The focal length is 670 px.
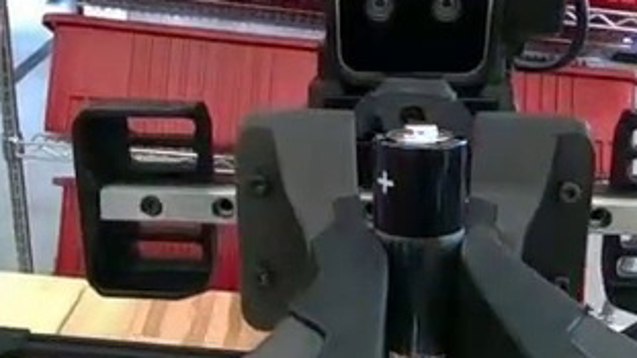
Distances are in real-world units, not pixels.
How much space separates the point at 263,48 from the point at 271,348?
1.101 metres

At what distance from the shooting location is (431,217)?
93 mm

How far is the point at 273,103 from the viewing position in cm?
115.2

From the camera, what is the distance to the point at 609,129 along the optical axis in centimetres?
119.9

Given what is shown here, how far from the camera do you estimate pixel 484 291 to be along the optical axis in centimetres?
8.2

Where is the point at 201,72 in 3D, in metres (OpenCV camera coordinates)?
(-0.194, -0.180, 1.127)

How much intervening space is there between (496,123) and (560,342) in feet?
0.358

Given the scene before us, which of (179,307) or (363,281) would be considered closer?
(363,281)

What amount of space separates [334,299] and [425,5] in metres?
0.140

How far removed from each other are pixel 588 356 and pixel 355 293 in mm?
28

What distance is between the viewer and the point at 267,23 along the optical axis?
115.0cm

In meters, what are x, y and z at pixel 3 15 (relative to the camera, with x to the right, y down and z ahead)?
(-0.438, -0.229, 0.943)

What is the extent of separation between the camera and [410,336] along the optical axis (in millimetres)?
95

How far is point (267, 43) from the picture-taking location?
1.137 m

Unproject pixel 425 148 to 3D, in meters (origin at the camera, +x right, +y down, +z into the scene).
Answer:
(0.015, -0.004, 0.091)

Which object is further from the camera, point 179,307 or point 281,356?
point 179,307

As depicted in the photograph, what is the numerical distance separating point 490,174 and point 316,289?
0.316ft

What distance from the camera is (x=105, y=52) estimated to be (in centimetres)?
110.0

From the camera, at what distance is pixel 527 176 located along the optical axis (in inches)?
6.51

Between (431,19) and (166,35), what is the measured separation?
0.973 metres
